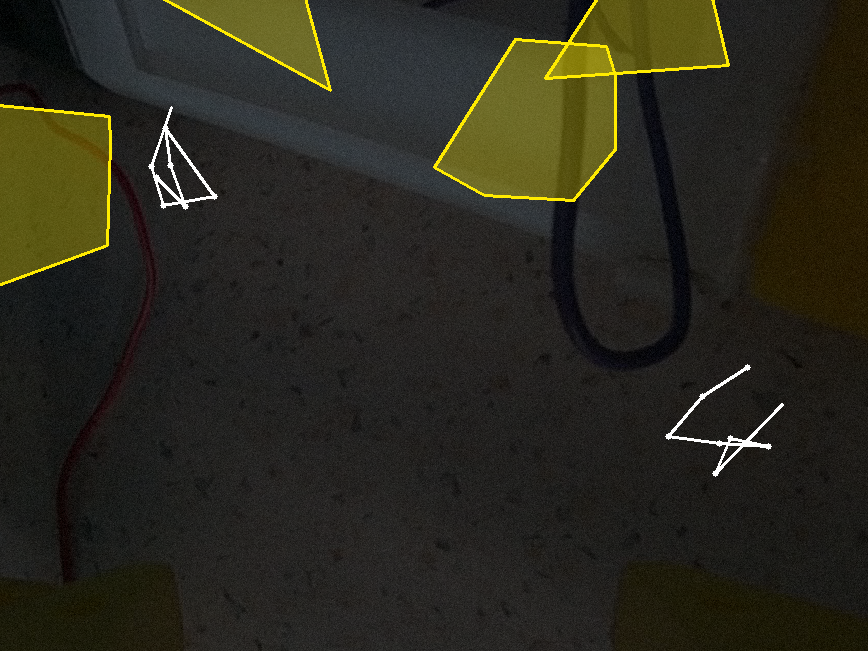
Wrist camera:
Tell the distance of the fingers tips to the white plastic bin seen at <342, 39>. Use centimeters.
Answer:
8
